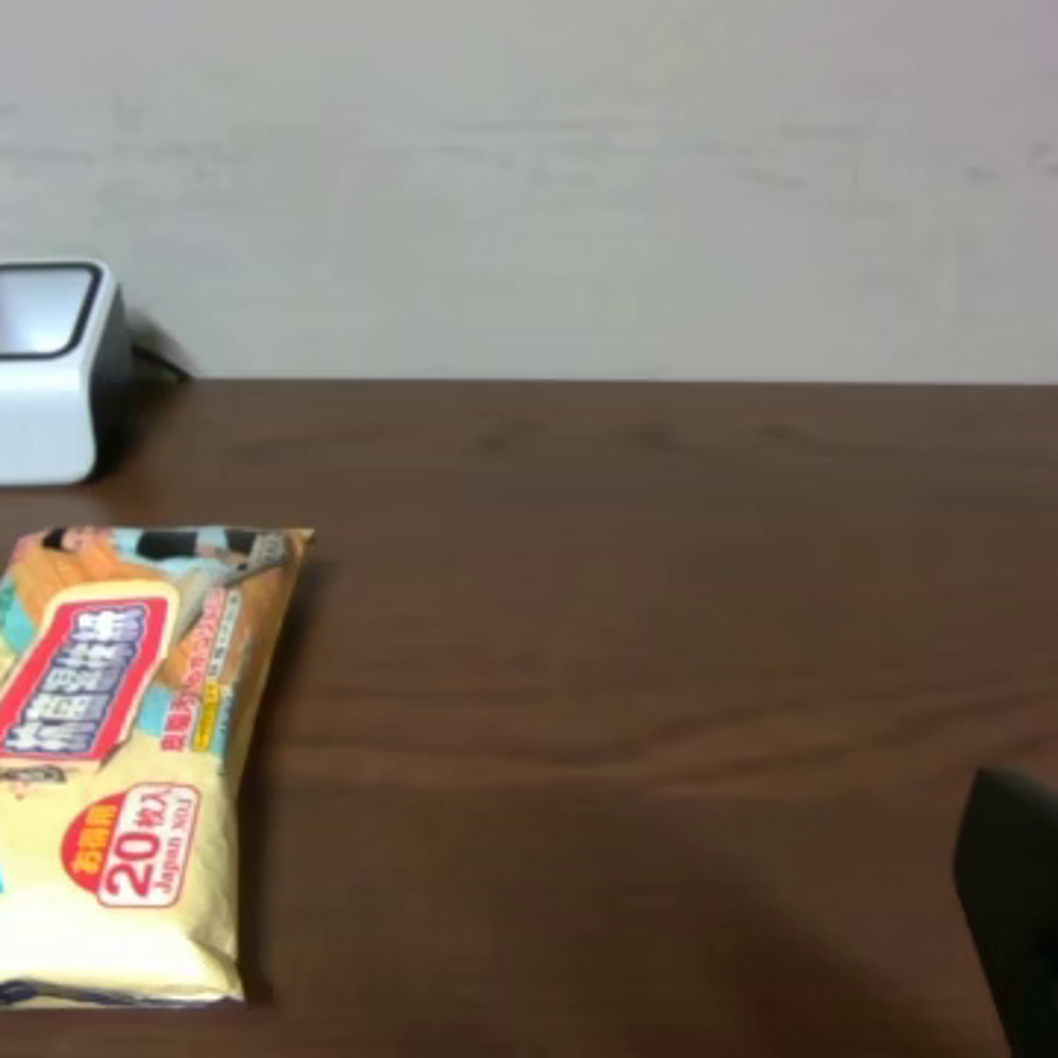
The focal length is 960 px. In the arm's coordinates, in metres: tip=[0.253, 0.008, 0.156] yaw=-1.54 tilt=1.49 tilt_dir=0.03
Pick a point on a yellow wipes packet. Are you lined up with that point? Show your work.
Yellow wipes packet: at (86, 733)
Going straight down, the gripper lands: below the picture
Error right in the picture ≈ -0.112 m
Error up in the picture ≈ 0.152 m
Picture right, in the arm's axes = (cos(yaw), sin(yaw)) = (cos(-1.54), sin(-1.54)) = (0.031, -1.000)
Picture up, in the arm's axes = (-sin(yaw), cos(yaw)) = (1.000, 0.031)
Move = error right × picture right + error up × picture up = -0.112 × (0.031, -1.000) + 0.152 × (1.000, 0.031) = (0.149, 0.117) m
Target = tip + move = (0.253, 0.008) + (0.149, 0.117) = (0.402, 0.125) m
Distance to move = √(0.149² + 0.117²) = 0.189 m
Lined up (within 0.02 m)? 0.189 ≥ 0.02, so no
